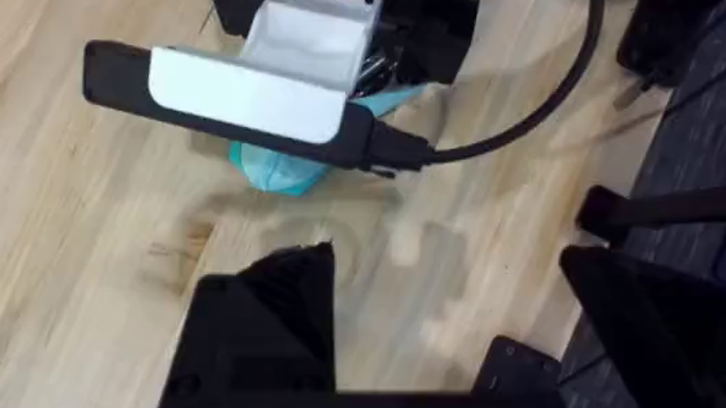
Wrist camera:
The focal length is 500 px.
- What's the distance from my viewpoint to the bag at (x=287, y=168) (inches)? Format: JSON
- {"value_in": 15.9}
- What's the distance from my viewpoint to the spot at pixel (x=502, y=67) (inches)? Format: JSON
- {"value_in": 19.9}
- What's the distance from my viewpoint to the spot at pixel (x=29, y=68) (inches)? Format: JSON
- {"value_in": 17.6}
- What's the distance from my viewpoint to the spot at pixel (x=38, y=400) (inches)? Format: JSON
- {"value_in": 16.9}
